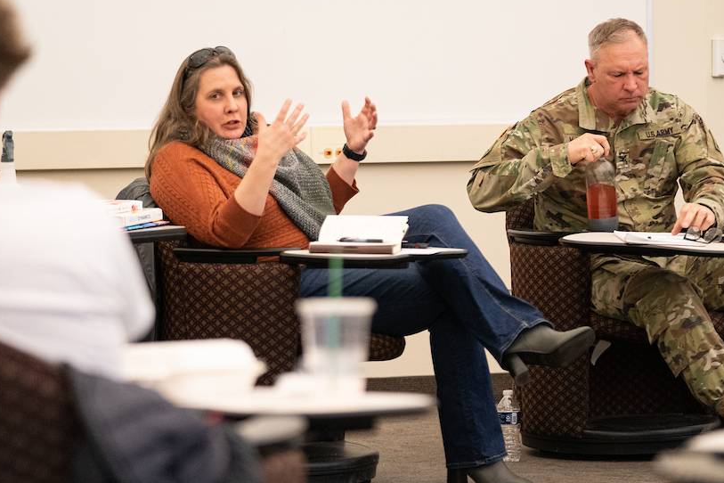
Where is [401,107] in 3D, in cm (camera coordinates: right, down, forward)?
(15, -52, 1034)

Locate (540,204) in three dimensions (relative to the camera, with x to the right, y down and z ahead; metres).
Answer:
(0.56, -0.12, 8.36)

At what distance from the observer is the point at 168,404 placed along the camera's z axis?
9.39ft

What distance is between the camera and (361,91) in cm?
1023

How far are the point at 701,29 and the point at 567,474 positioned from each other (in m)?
3.59

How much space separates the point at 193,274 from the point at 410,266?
0.66m

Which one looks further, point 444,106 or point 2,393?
point 444,106

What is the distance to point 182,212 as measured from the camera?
7.38 m

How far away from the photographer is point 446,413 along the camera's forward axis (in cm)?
733

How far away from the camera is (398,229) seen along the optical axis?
687cm

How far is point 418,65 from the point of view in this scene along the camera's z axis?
34.0 feet

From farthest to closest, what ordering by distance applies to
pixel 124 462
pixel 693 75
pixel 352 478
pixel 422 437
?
pixel 693 75 > pixel 422 437 > pixel 352 478 > pixel 124 462

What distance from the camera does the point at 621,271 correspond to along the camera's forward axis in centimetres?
795

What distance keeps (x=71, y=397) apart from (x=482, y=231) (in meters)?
7.91

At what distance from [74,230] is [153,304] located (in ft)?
14.5

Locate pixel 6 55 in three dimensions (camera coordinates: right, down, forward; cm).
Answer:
(-40, -21, 297)

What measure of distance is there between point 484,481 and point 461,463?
80mm

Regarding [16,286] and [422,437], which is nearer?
[16,286]

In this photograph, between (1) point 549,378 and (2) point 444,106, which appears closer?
(1) point 549,378

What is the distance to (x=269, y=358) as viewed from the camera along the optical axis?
716 centimetres

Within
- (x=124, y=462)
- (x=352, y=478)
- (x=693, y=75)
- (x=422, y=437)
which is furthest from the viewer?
(x=693, y=75)

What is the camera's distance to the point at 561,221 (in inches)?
329

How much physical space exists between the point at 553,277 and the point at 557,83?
261 centimetres
